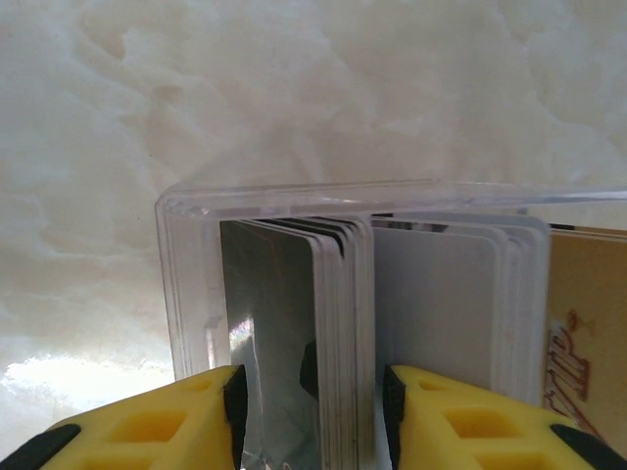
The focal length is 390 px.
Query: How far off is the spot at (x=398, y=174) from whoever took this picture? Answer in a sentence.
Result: The spot at (x=398, y=174) lies at roughly 5.3 inches from the camera.
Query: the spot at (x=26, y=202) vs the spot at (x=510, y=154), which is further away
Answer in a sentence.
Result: From the camera's viewpoint, the farther of the spot at (x=26, y=202) and the spot at (x=510, y=154) is the spot at (x=510, y=154).
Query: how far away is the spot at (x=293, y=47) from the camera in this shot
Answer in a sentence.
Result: Measured from the camera, the spot at (x=293, y=47) is 4.7 inches away.
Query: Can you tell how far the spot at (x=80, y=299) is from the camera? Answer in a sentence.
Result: Relative to the camera, the spot at (x=80, y=299) sits at a depth of 4.8 inches.
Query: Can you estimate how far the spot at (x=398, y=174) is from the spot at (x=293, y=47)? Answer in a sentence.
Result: In the real scene, the spot at (x=293, y=47) and the spot at (x=398, y=174) are separated by 2.1 inches, point to point.
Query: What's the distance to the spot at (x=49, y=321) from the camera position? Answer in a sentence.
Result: The camera is separated from the spot at (x=49, y=321) by 4.7 inches.
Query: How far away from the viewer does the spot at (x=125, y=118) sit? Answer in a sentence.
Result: The estimated depth of the spot at (x=125, y=118) from the camera is 4.5 inches.
